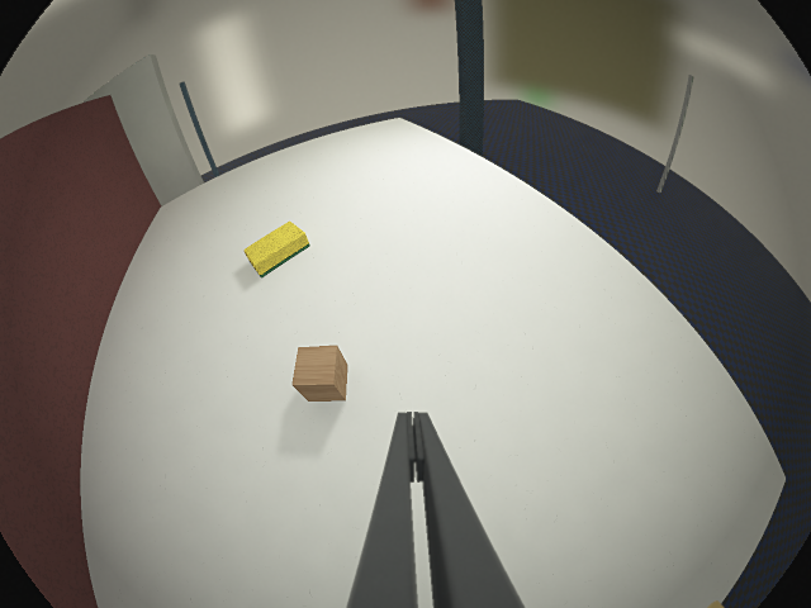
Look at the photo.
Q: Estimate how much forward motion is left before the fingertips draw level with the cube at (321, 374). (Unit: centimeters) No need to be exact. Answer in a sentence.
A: The fingertips would come level with the cube at (321, 374) after a forward move of 16 cm.
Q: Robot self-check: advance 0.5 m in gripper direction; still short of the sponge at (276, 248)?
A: no
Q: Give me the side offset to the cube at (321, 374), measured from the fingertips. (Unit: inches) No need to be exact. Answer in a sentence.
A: The off-center distance of the cube at (321, 374) from the gripper centerline is 3 in left.
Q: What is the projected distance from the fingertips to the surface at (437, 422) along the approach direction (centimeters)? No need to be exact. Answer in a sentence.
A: Only counting the approach direction, the surface at (437, 422) is forward of the fingertip plane by 16 cm.
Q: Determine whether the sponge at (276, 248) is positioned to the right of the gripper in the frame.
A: no
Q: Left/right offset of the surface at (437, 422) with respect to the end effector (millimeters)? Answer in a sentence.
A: For the fingers to line up with the surface at (437, 422), the hand should shift 33 mm right.
